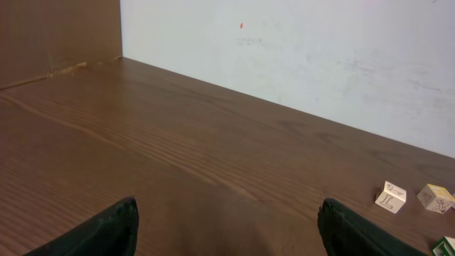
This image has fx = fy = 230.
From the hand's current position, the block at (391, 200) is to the right.
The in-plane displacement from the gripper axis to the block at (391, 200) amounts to 24.2 centimeters to the right and 17.4 centimeters down.
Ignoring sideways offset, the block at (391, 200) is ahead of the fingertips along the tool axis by 18.9 centimeters.
